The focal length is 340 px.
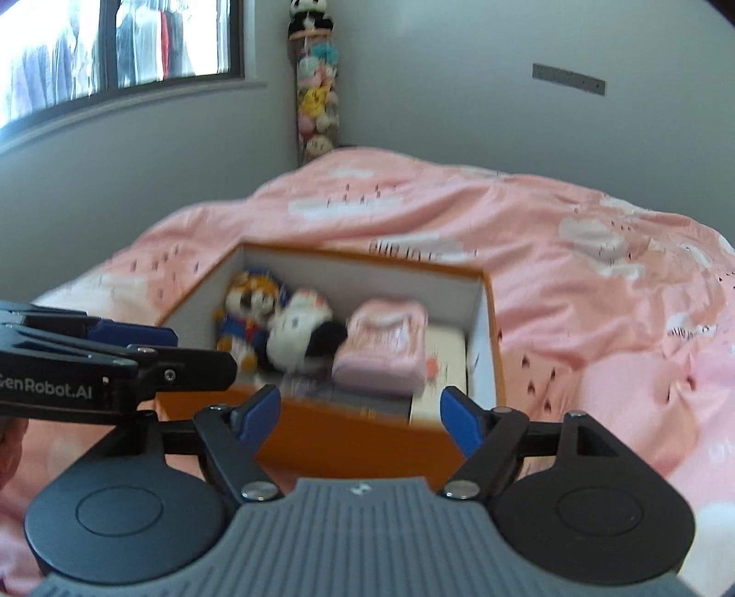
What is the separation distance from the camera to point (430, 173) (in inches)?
35.23

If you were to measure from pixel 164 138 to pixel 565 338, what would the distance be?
160.6 cm

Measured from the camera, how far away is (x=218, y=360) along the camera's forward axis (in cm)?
14.6

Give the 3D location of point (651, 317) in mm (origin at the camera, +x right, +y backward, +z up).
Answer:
(490, -427, -13)

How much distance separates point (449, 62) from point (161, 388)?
6.803 feet

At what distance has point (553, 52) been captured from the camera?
1226 millimetres

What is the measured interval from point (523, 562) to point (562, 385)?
0.34 metres

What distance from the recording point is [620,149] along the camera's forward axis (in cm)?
132.7

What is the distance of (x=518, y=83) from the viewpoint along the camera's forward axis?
56.04 inches

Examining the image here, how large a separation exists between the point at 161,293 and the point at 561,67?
2027 mm

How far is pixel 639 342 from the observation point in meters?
0.38

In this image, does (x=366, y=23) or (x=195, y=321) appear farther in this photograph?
(x=366, y=23)

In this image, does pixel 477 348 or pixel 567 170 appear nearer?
pixel 477 348

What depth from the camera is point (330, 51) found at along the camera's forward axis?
5.366ft

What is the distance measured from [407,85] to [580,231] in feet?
5.43

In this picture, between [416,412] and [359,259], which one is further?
[359,259]

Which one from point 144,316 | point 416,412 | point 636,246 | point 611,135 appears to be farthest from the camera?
point 611,135

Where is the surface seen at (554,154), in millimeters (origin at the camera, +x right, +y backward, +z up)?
(1070, -1547, 855)

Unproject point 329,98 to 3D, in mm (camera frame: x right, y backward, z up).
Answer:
(-188, -1799, 1272)

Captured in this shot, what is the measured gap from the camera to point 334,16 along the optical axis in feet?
5.16

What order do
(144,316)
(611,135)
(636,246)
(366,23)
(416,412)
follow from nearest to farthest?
(416,412)
(144,316)
(636,246)
(611,135)
(366,23)

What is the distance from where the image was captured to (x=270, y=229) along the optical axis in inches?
21.95

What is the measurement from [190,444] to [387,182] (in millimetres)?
840
